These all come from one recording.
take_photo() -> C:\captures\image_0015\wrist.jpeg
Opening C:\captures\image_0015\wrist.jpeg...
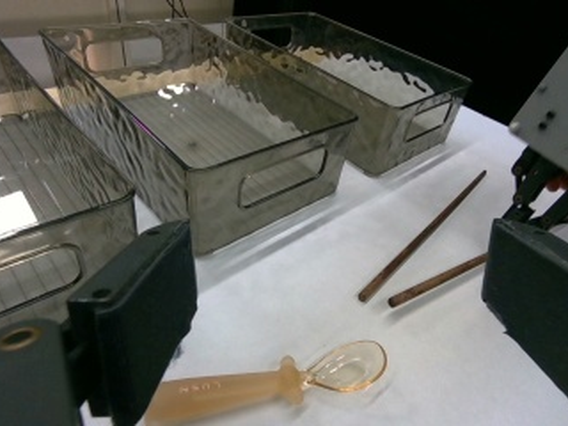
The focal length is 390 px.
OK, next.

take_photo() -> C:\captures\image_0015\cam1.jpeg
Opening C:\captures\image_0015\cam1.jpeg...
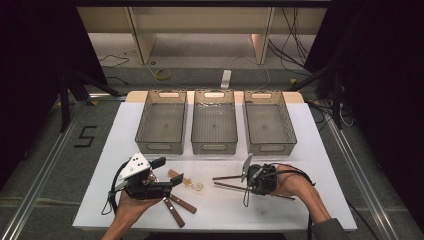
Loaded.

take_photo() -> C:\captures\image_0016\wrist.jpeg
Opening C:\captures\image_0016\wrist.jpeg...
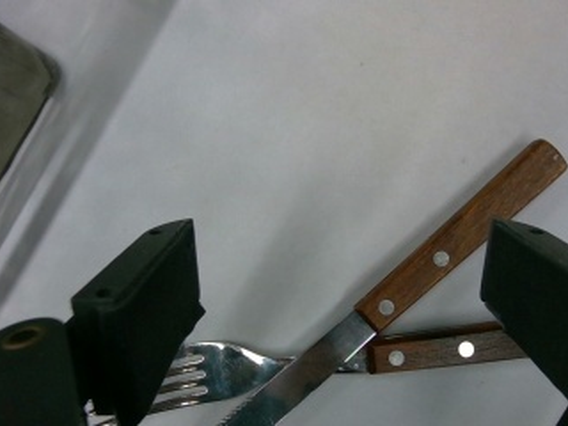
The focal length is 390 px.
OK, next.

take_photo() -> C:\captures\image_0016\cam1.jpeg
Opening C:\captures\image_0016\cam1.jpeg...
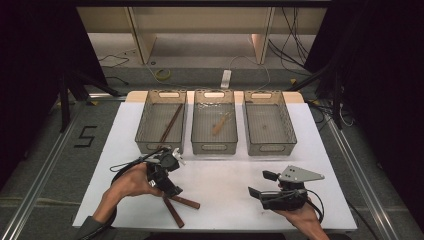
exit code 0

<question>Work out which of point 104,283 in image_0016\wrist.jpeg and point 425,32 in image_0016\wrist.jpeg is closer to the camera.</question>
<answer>point 104,283 in image_0016\wrist.jpeg</answer>
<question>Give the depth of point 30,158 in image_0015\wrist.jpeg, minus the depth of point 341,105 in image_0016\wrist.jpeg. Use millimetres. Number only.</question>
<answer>179</answer>
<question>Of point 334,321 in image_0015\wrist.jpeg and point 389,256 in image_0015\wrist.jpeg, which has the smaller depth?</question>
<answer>point 334,321 in image_0015\wrist.jpeg</answer>
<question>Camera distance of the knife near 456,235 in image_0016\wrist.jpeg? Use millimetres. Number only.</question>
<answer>141</answer>
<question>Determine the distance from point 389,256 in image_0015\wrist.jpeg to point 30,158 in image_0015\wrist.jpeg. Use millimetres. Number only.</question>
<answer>305</answer>
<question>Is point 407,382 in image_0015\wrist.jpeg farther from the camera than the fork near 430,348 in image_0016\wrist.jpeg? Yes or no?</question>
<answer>Yes.</answer>
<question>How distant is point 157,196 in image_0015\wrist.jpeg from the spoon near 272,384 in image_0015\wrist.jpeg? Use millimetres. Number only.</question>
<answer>153</answer>
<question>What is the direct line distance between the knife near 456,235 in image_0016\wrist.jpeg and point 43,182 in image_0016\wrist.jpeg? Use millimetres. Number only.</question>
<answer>164</answer>
